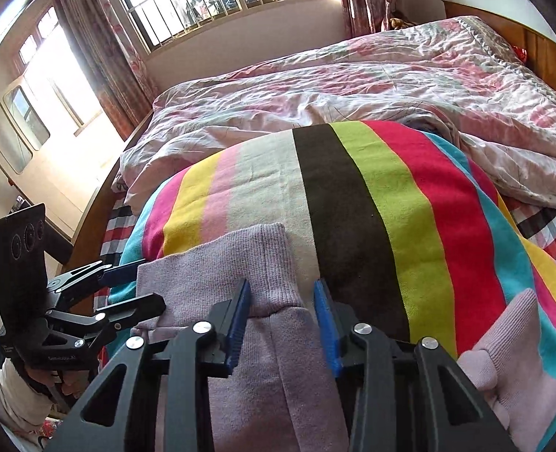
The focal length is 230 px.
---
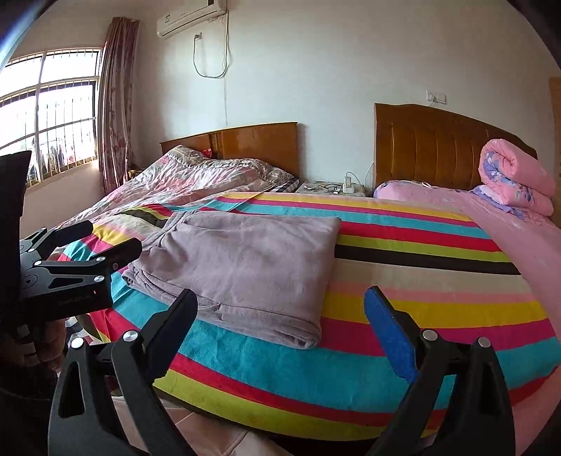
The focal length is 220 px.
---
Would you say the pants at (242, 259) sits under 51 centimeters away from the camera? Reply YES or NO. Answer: YES.
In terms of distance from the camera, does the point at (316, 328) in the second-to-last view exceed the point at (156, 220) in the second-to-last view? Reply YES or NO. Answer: NO.
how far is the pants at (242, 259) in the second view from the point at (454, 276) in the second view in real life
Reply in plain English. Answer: Best guess: 33.3 centimeters.
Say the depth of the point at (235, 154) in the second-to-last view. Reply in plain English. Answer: 23.6 centimeters from the camera.
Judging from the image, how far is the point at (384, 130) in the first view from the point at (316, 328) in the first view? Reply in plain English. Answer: Looks like 21.7 centimeters.
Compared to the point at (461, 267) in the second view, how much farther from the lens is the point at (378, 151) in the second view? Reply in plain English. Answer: 109.0 centimeters behind.
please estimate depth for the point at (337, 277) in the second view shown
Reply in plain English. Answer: I'd say 30.1 centimeters.
